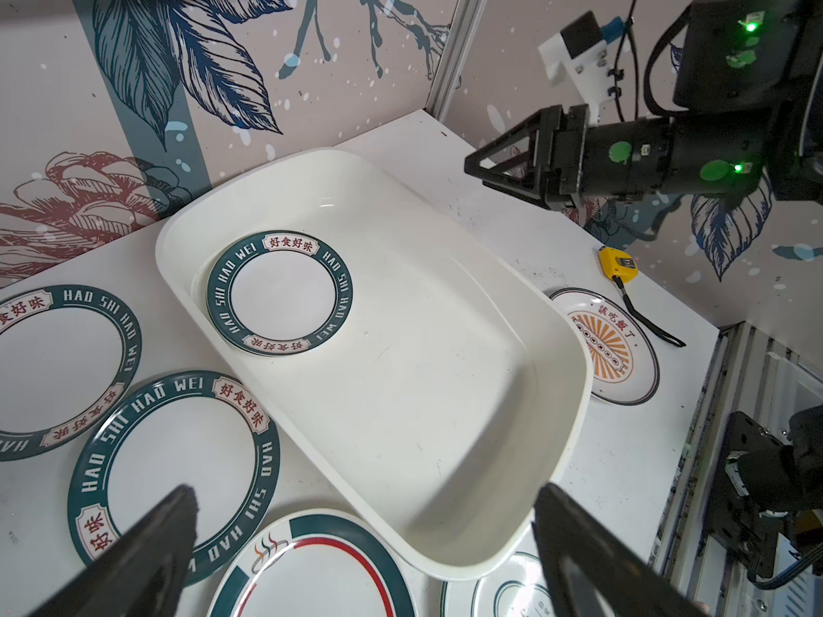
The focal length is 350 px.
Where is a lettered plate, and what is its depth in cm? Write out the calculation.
Pixel: (190, 431)
Endpoints: (82, 452), (272, 495)
Span in the image = √((272 - 82)² + (495 - 452)²) = 195 px
Real span ≈ 18.0 cm
Depth = focal length · real span / span in the image = 350 · 18.0 / 195 = 32.3 cm
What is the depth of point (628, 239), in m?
0.69
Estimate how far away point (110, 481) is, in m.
0.32
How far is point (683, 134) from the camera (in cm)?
25.6
